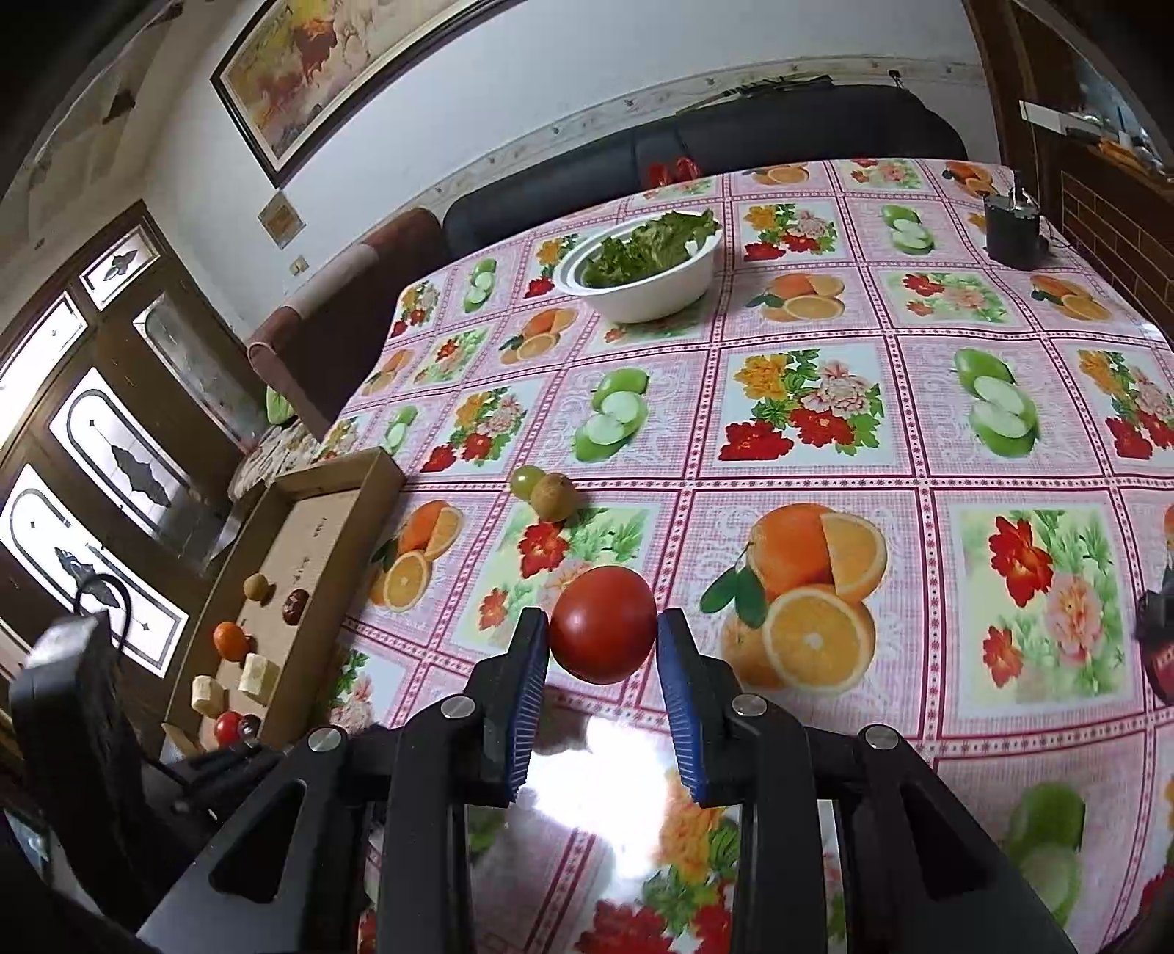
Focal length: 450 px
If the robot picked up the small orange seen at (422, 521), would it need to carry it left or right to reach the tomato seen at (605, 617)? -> Right.
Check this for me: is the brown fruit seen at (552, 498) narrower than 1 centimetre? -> No.
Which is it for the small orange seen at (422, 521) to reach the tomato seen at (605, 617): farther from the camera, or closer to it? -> Closer.
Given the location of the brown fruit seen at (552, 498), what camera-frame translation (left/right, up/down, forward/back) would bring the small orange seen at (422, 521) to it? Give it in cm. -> 10.4 centimetres right, 1.5 centimetres up, 6.8 centimetres back.
